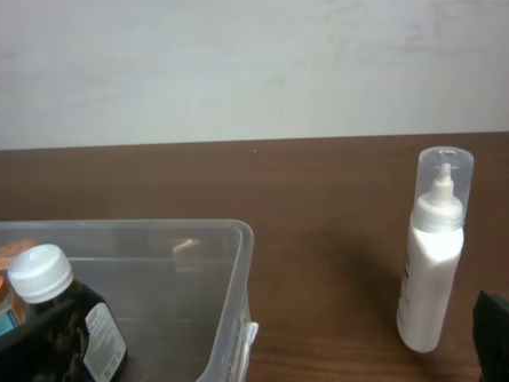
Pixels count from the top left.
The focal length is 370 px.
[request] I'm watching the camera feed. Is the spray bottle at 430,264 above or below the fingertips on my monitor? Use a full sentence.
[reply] In the camera image, the spray bottle at 430,264 is above the fingertips.
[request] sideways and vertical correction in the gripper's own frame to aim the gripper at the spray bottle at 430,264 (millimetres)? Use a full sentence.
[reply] In the gripper's own frame, pointing the fingers straight at the spray bottle at 430,264 calls for a shift of 99 mm right and 65 mm down.
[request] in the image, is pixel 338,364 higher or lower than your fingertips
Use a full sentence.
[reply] Pixel 338,364 is lower in the image.
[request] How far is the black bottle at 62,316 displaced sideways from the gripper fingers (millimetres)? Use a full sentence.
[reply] The horizontal offset in the image from the tool tip to the black bottle at 62,316 is 42 mm left.
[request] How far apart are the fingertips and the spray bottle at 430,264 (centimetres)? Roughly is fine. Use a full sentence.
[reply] From the fingertips, the distance to the spray bottle at 430,264 comes to 16 cm.
